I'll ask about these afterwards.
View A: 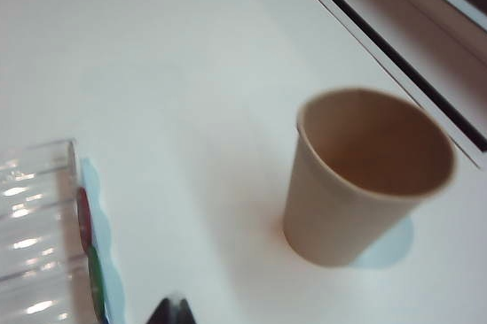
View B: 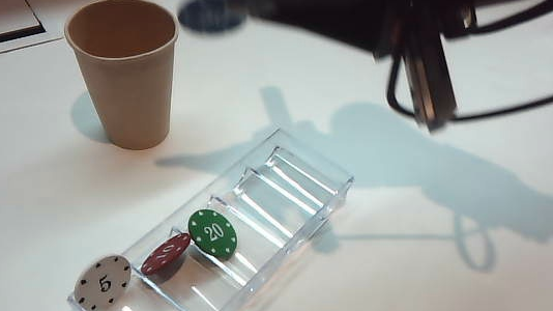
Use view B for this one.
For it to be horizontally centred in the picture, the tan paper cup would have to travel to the right.
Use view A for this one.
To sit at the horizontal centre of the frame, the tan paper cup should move left.
